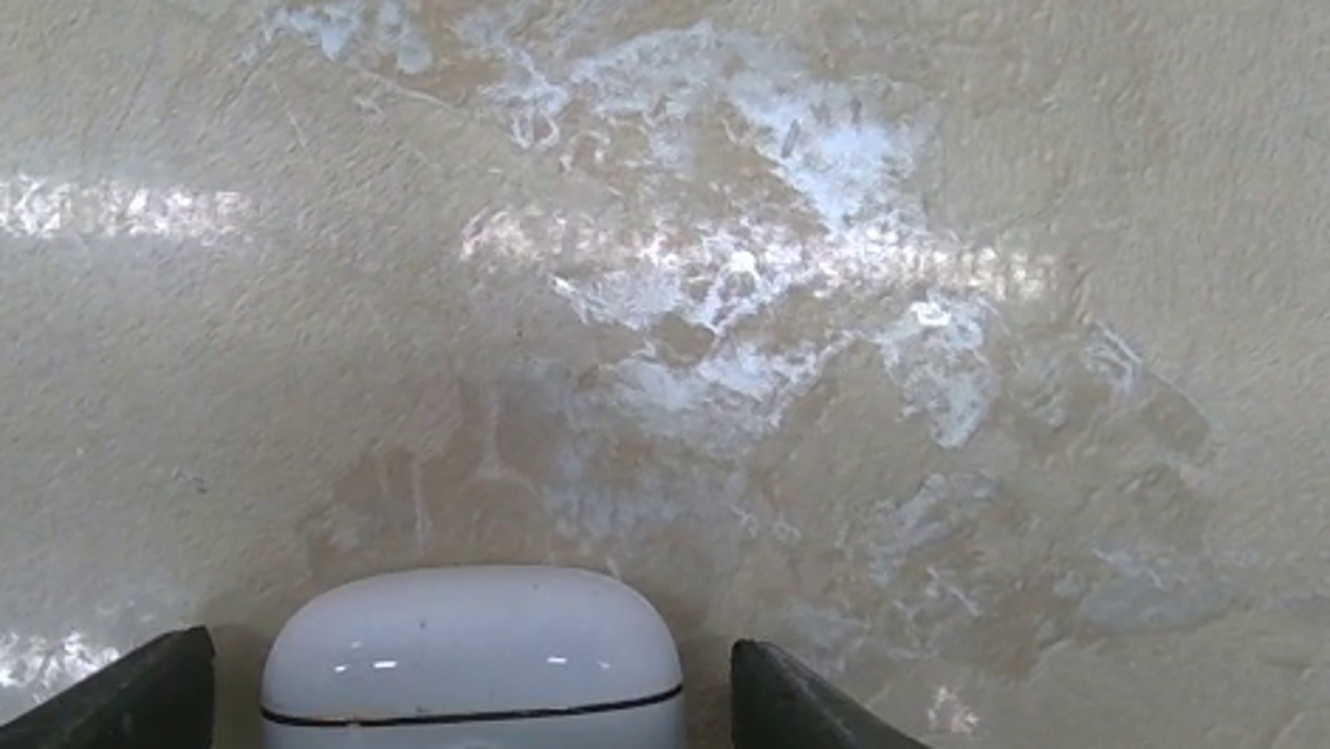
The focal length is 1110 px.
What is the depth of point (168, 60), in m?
0.144
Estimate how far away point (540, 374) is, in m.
0.149
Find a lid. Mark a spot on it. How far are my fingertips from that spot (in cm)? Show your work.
Where the fingertips would meet: pixel (468, 669), depth ≈ 14.8 cm
Lid: pixel (433, 645), depth ≈ 13.0 cm
Ahead = object depth - fingertip depth = 13.0 - 14.8 = -1.8 cm
Right of the fingertips ≈ -0.3 cm
Down from the fingertips ≈ -0.6 cm
Straight-line distance = √(ahead² + right² + down²) = √((-1.8)² + (-0.3)² + (-0.6)²) = 1.9 cm
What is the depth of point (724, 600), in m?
0.153
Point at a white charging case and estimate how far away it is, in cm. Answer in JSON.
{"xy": [475, 724], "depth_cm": 12.9}
